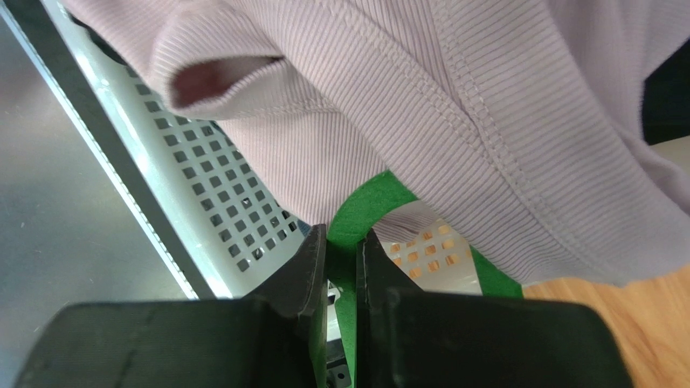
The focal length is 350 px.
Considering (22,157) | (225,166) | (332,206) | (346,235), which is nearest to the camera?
(346,235)

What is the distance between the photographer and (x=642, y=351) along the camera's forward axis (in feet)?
0.84

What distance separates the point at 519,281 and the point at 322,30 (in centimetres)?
9.5

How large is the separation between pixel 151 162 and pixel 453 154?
6.33 inches

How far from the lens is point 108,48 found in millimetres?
176

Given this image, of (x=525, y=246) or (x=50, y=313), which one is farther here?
(x=50, y=313)

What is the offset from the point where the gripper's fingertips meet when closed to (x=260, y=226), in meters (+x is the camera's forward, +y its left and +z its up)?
(0.076, 0.051, -0.005)

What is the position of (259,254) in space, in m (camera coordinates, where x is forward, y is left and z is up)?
(0.218, 0.051, -0.039)

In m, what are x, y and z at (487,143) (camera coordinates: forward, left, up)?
(0.087, -0.037, 0.012)

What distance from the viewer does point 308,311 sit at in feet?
0.20

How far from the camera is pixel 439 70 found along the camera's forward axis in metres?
0.09

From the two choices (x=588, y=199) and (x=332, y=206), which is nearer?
(x=588, y=199)

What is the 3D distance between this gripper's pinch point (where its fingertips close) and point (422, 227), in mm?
45

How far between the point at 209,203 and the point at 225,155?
0.04m

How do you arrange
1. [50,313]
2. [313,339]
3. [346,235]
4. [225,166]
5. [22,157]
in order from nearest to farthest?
[313,339] → [346,235] → [225,166] → [22,157] → [50,313]

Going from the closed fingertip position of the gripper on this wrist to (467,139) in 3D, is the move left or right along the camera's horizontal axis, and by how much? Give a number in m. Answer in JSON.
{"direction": "right", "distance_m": 0.033}

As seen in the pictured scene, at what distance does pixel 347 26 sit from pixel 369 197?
0.163 feet

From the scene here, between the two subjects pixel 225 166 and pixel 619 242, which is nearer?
pixel 619 242

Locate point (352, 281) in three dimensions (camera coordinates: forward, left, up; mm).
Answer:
(119, -4, -30)

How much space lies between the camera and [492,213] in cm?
9.2

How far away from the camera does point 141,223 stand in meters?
0.32

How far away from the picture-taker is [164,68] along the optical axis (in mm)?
109

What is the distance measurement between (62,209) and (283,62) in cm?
34.1

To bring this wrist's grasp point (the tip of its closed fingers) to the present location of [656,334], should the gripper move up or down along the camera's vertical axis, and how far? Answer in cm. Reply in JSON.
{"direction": "down", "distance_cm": 8.6}

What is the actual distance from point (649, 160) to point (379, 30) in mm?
86

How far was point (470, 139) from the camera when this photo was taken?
0.09 m

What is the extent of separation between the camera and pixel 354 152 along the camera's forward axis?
13.4 cm
